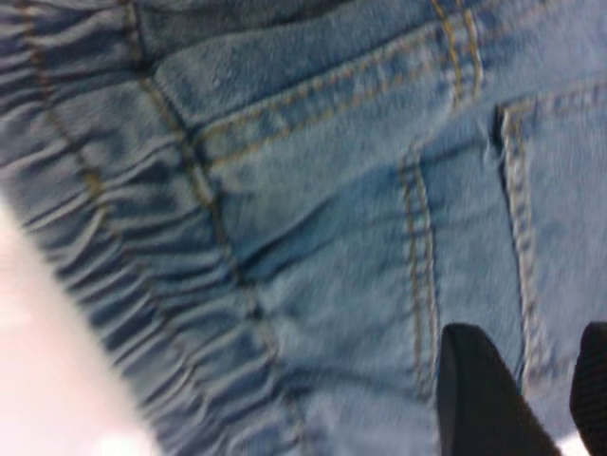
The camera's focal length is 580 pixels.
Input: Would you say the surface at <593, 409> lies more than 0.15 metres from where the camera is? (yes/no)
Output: no
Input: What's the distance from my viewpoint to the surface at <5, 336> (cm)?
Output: 14.1 centimetres
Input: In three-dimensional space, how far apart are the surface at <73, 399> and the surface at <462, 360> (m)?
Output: 0.097 metres
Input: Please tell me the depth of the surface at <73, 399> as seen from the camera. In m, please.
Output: 0.146 metres
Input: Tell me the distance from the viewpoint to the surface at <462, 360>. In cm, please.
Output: 10.9 centimetres
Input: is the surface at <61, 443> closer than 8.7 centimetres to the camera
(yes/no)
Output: no
